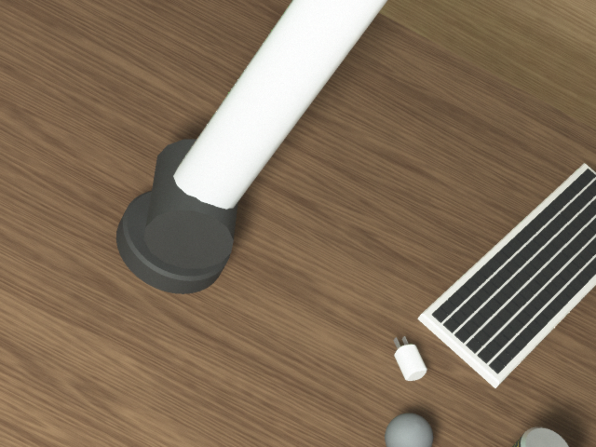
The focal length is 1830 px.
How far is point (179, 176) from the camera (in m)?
2.097
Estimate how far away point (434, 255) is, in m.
2.373
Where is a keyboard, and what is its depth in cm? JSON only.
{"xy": [522, 283], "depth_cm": 238.0}
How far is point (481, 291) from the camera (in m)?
2.342
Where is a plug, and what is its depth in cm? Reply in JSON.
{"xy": [410, 360], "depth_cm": 221.3}
